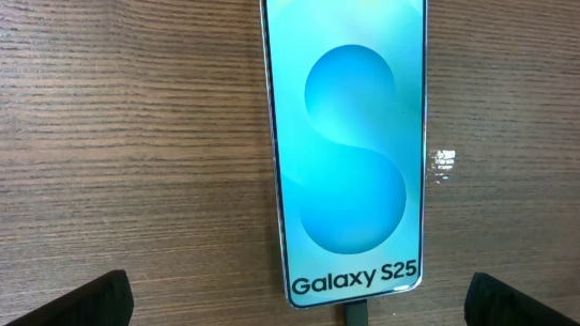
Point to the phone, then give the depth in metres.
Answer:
(348, 135), 0.151 metres

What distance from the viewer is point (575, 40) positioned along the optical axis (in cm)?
17.2

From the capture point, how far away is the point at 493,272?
193 mm

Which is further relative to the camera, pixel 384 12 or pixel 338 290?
pixel 338 290

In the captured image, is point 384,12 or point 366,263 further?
point 366,263

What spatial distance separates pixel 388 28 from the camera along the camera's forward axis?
14.5 centimetres

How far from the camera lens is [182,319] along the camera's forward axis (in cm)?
16.5

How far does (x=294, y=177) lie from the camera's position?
152 millimetres

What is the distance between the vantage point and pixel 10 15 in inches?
5.09

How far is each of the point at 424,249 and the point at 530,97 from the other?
9.6 centimetres

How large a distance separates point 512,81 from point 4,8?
0.718ft

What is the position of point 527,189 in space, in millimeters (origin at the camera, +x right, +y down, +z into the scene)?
(132, 15, 186)

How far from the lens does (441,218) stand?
0.179 meters

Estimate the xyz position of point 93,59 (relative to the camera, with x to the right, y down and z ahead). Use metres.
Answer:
(-0.076, -0.040, 0.137)

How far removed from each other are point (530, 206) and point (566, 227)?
32 mm

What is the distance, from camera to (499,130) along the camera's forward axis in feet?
0.574

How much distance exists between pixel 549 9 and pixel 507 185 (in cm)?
9.1

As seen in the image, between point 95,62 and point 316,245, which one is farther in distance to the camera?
point 316,245
